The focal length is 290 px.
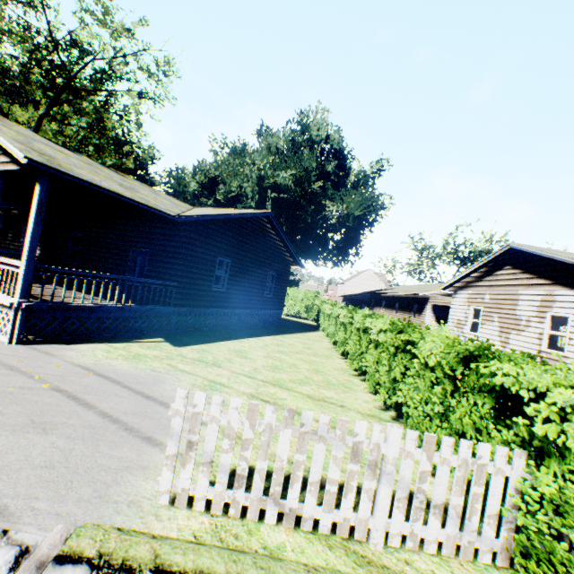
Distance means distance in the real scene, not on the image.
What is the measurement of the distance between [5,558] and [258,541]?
211cm

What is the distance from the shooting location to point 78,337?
28.2 feet

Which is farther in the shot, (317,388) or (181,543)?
(317,388)

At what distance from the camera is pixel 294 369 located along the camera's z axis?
9547mm

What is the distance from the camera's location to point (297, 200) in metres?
34.4

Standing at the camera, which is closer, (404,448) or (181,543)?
(181,543)

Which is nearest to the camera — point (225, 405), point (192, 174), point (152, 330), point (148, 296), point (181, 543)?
point (181, 543)

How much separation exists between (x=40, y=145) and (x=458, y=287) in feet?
70.1

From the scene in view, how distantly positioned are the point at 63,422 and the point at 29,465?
100 centimetres

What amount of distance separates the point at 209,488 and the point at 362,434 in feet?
5.76

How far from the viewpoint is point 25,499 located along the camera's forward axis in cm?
291

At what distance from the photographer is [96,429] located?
4309mm

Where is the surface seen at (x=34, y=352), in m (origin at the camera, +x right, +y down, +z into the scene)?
(-6.10, 1.59, 6.94)

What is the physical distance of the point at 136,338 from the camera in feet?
32.7

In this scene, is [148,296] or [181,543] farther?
[148,296]

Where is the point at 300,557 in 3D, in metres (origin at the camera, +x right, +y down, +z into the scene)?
(0.13, 2.64, 2.80)

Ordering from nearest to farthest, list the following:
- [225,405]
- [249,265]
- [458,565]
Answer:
[458,565], [225,405], [249,265]

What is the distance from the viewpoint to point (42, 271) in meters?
15.9

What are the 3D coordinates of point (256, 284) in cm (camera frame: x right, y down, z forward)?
(-179, -13, 1706)

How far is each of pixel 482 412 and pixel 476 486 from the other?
1.03m

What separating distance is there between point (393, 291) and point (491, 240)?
23.9 meters

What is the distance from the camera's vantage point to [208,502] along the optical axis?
10.8ft

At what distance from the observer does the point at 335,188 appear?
41.5 m
